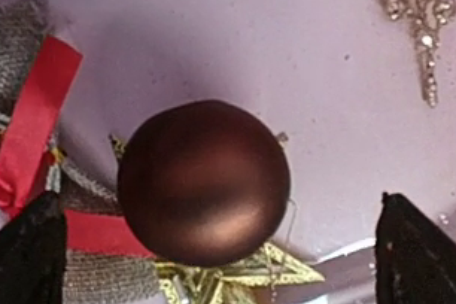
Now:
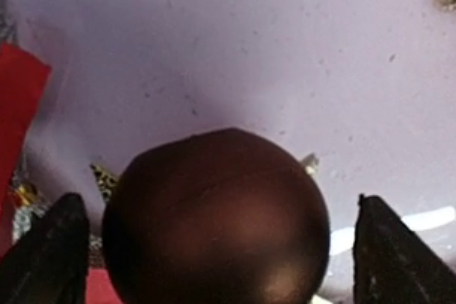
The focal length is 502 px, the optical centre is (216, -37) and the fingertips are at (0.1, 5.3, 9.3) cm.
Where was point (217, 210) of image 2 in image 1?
[201, 153]
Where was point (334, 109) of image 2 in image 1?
[300, 96]
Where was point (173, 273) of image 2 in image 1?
[164, 200]
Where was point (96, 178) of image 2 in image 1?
[112, 145]
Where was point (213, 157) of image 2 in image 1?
[201, 116]
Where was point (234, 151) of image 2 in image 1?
[216, 113]
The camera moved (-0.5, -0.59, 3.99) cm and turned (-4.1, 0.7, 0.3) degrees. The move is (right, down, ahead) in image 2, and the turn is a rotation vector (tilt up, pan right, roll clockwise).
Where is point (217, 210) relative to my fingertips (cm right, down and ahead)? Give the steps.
In image 1: (201, 153)
Lens distortion: too large to triangulate
Depth ≈ 8.3 cm
Right of the camera ≈ 0.0 cm
Down from the camera ≈ 4.5 cm
Offset = (right, down, depth) − fingertips = (0.0, 4.5, 8.3) − (0.1, 5.3, 9.3) = (-0.1, -0.8, -1.0) cm
Is that point where the fingertips would close? maybe
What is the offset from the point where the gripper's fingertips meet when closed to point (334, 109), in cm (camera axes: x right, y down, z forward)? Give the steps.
In image 1: (300, 96)
Lens distortion: noticeable, but triangulation still works here
With the camera's turn undone = (300, 96) rotated by (4.1, -0.7, -0.3) degrees = (293, 58)
Parallax in y = 58 − 109 = -51 px
Pixels from centre = 58 − (-37) = 95 px
Depth = (focal length × move down − pixels from centre × move ahead) ÷ parallax = (502 × (-0.59) − 95 × 3.99) ÷ (-51) = (-296.18 − 379.05) ÷ (-51) = -675.23 ÷ (-51) = 13.2 cm
Right of the camera ≈ 3.2 cm
Down from the camera ≈ 4.0 cm
Offset = (right, down, depth) − fingertips = (3.2, 4.0, 13.2) − (0.1, 5.3, 9.3) = (3.1, -1.3, 3.9) cm
Is that point where the fingertips would close? no
